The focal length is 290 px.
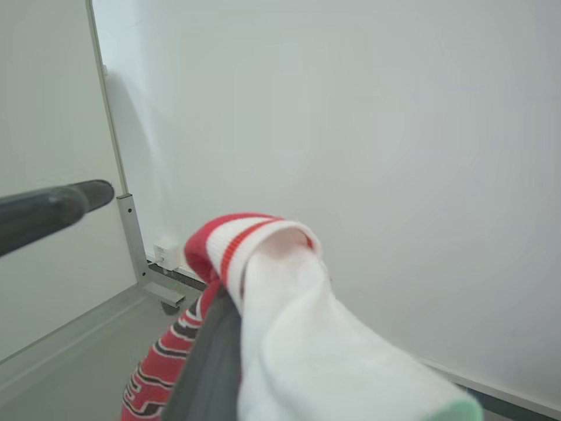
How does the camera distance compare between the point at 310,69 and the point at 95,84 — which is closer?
the point at 310,69

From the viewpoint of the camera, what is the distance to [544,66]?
390mm

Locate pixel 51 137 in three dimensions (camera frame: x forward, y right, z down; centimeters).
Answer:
(61.2, -53.4, -17.0)

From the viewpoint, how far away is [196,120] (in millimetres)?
727

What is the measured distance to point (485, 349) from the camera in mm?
557

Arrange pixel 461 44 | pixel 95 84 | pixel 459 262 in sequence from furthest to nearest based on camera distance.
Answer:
pixel 95 84 → pixel 459 262 → pixel 461 44

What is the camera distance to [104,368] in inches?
26.23

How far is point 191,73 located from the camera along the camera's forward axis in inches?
26.99

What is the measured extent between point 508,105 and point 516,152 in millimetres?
70

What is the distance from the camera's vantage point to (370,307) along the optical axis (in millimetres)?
654

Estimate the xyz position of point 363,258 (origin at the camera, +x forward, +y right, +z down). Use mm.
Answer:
(622, 175, 102)

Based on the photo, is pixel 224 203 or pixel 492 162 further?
pixel 224 203

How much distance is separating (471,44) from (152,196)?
0.894 meters

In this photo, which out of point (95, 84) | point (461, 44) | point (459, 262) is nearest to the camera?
point (461, 44)

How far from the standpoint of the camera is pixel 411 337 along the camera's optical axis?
62.6 centimetres

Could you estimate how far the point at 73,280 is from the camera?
69.0 cm

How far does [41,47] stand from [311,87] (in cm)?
60.2

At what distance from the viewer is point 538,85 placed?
1.313 ft

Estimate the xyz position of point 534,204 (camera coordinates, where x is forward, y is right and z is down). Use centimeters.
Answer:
(44.8, 38.7, -0.8)

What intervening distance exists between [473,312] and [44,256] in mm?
924

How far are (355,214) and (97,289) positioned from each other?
71.2 centimetres

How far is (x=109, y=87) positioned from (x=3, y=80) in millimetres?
361

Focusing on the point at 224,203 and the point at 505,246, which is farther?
the point at 224,203
